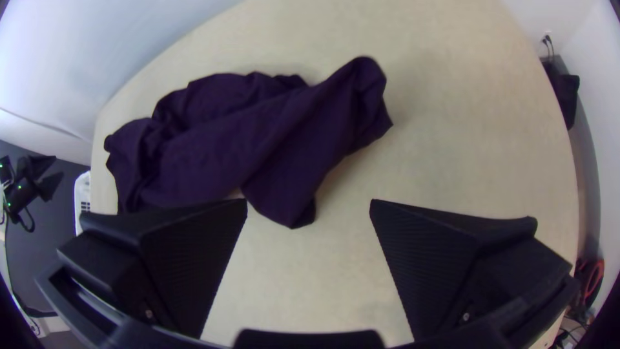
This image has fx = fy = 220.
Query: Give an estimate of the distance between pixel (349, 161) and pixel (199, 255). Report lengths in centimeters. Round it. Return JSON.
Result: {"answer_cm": 19}
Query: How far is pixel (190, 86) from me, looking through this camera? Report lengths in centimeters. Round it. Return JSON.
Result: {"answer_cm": 28}
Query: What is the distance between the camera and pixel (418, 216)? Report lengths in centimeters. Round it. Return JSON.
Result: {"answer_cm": 7}
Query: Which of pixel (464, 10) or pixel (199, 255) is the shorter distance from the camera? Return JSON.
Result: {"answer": "pixel (199, 255)"}
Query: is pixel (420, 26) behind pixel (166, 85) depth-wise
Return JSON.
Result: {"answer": false}
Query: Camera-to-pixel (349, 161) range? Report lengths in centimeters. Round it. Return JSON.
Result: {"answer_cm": 24}
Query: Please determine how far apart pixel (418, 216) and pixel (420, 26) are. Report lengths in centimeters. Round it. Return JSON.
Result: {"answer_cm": 28}
